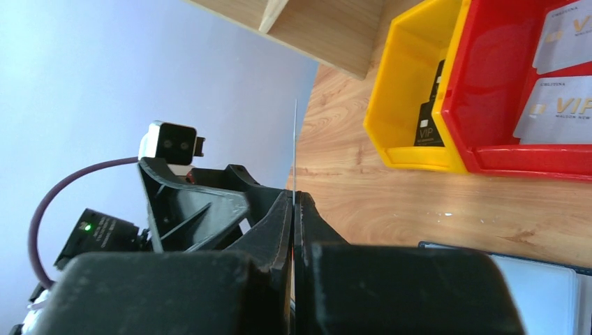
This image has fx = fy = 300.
What's the distance to the point at (450, 98) from the camera position in cm?
Answer: Approximately 24.7 cm
What's the distance to the point at (221, 146) from the camera position in cm?
Answer: Approximately 78.8 cm
What's the distance to the point at (548, 28) from the camera position in cm?
Answer: Approximately 26.3 cm
What's the distance to the point at (415, 183) from the camera position in cm?
Answer: Approximately 36.6 cm
